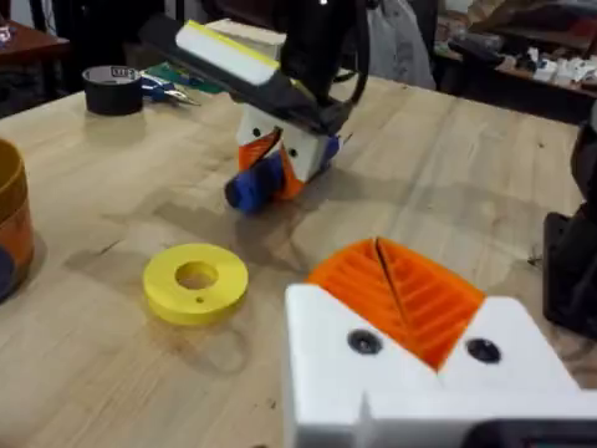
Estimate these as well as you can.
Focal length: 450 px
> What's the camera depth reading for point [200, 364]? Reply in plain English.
As far as I can tell, point [200, 364] is 33.0 cm from the camera.
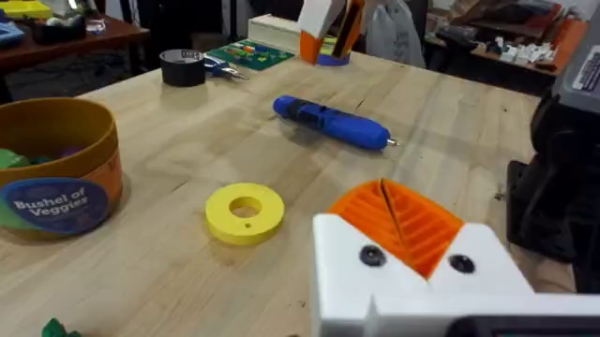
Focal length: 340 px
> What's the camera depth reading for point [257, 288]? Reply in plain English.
As far as I can tell, point [257, 288] is 32.2 cm from the camera.
